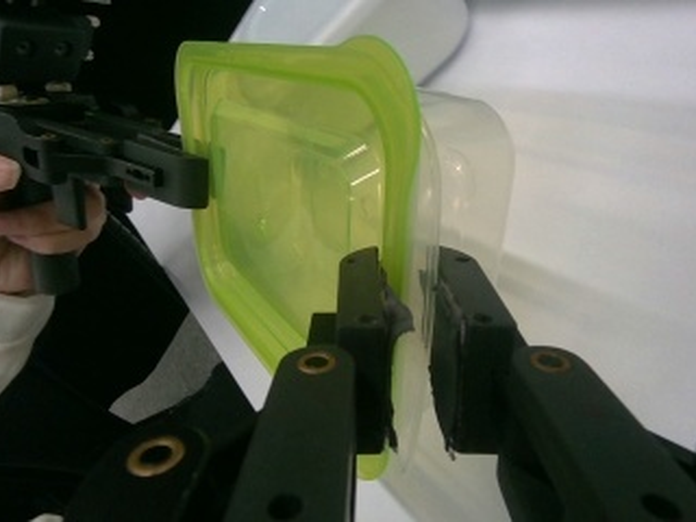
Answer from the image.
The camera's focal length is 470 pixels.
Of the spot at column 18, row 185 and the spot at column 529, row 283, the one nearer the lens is the spot at column 529, row 283.
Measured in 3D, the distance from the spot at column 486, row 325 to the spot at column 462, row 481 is 113 mm.
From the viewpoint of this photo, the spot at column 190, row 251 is 379 mm away.
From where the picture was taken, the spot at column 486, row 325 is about 74 mm away.
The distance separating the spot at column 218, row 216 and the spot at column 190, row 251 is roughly 177 mm.
